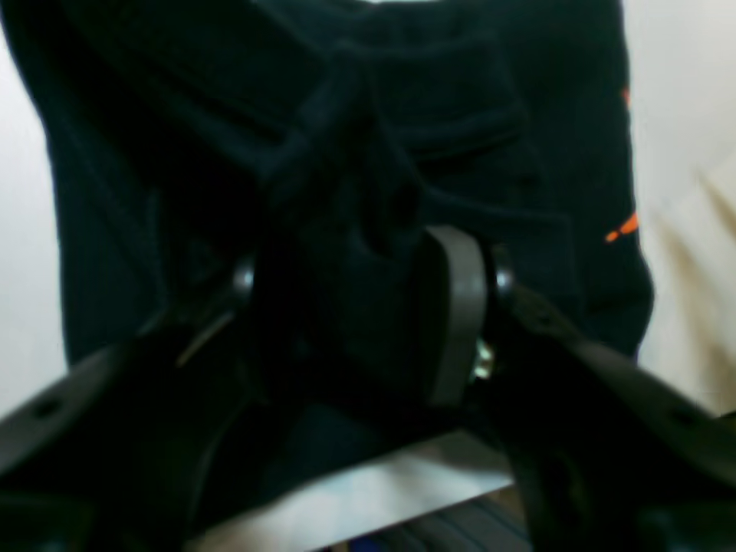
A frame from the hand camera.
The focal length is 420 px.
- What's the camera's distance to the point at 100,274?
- The point at 100,274 sits about 13.1cm away.
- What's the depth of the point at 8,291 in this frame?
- The point at 8,291 sits about 13.3cm away.
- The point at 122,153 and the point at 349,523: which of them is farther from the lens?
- The point at 349,523 is further.
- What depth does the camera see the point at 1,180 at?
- Maybe 13.3cm.
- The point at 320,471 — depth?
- Around 16.9cm.
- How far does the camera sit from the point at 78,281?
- I'd estimate 13.2cm.
